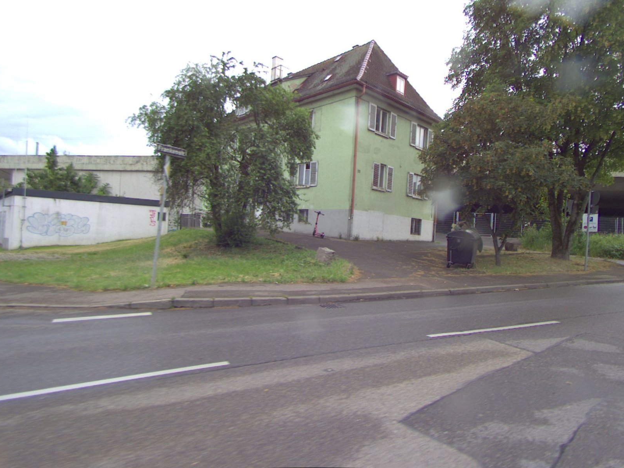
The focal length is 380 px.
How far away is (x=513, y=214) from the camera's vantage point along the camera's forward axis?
15.6m

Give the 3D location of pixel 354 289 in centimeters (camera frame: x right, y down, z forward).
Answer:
(105, 132, 941)

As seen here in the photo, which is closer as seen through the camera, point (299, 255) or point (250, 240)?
point (299, 255)

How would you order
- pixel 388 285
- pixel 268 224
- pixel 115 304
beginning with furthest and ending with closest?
pixel 268 224
pixel 388 285
pixel 115 304

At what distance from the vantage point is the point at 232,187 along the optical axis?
13370mm

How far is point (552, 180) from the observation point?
12307mm

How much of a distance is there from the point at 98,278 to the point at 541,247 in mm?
22353

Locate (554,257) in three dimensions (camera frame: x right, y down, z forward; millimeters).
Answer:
(10939, 1014, 17175)

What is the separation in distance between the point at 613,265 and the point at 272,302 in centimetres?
1613

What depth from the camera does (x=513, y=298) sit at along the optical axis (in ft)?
30.7

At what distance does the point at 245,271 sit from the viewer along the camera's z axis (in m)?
10.8

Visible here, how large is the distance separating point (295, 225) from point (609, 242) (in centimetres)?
1987

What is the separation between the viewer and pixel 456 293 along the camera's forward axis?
991 centimetres

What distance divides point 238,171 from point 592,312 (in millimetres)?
10768

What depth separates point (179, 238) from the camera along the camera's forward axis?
18.6m

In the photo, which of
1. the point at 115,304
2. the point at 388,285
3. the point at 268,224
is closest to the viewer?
the point at 115,304

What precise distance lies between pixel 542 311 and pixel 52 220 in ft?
88.4

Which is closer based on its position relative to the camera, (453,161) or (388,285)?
(388,285)

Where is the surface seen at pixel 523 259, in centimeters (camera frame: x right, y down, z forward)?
(926, 108, 1670)

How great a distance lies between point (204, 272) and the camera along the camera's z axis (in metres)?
10.3

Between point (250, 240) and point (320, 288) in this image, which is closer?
point (320, 288)

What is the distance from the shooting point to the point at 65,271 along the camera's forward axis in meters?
10.6

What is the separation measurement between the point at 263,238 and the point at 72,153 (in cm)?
4455
